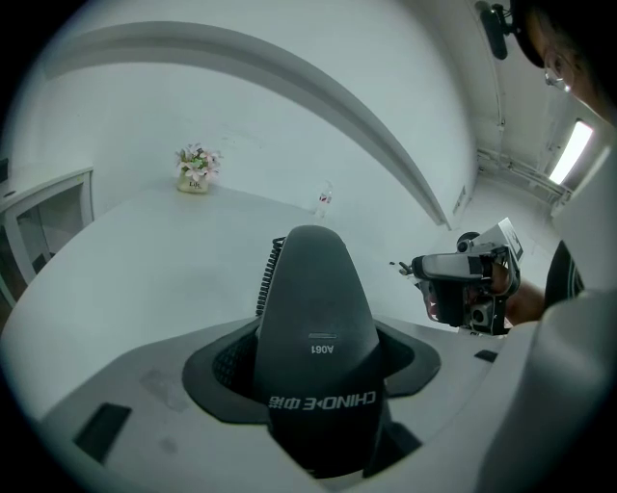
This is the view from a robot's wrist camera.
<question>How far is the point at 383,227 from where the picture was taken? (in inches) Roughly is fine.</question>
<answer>~54 in</answer>
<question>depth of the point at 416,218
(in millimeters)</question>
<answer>~1611 mm</answer>
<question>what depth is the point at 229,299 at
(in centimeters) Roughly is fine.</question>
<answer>~18 cm</answer>
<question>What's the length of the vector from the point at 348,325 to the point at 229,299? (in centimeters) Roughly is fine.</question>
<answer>~17 cm</answer>
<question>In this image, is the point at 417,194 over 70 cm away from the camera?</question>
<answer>yes</answer>
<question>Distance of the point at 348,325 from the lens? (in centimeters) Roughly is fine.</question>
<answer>~8 cm</answer>
